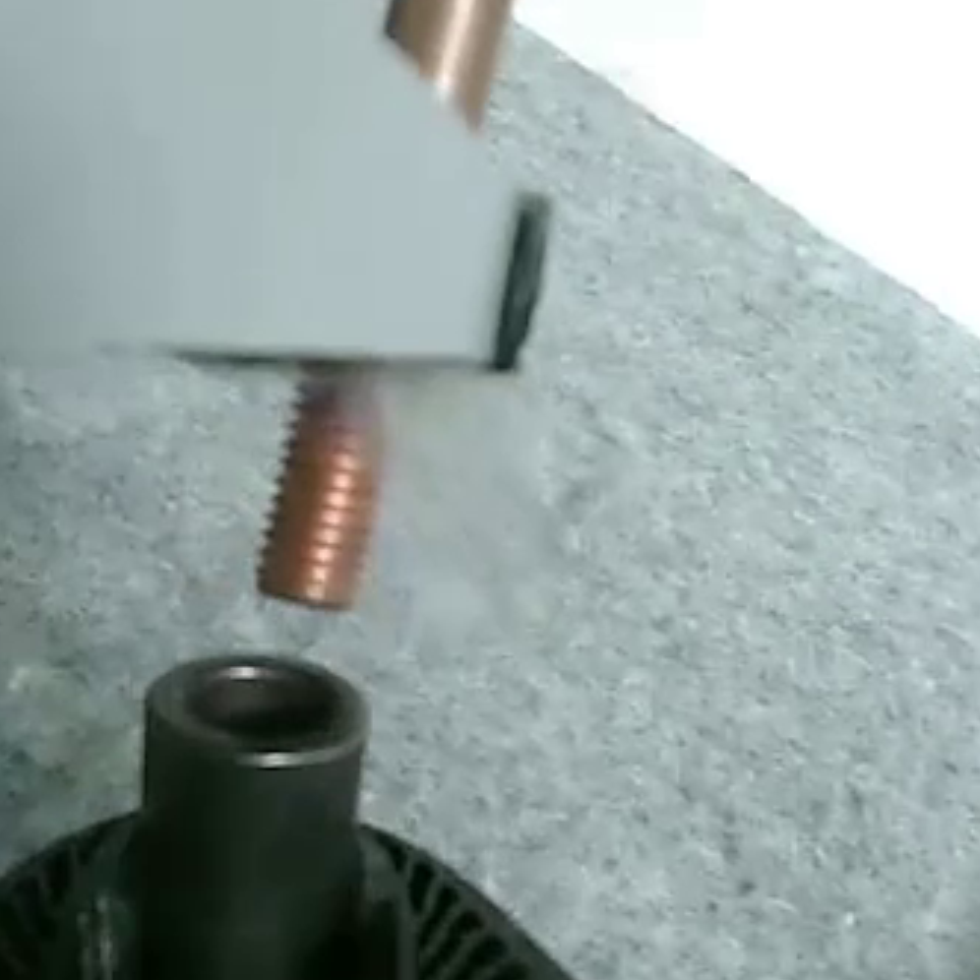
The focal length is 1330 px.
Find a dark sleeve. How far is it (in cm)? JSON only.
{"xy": [252, 875], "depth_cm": 10.7}
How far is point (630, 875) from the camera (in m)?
0.240
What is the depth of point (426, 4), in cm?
10.1
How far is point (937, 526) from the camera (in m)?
0.342
